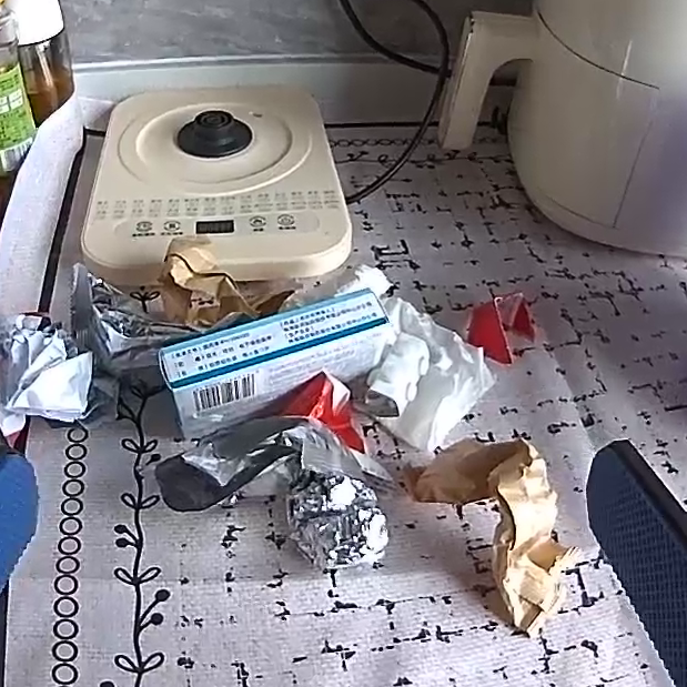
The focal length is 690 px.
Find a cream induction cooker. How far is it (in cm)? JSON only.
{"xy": [215, 192], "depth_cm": 45.5}
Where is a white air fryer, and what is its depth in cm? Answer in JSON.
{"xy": [675, 48], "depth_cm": 35.7}
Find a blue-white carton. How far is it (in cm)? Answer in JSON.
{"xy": [275, 364], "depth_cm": 30.3}
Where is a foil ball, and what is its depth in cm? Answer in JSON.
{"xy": [335, 517], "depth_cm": 26.9}
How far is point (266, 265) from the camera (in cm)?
40.5
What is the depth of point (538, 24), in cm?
45.4
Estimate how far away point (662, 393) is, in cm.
36.7
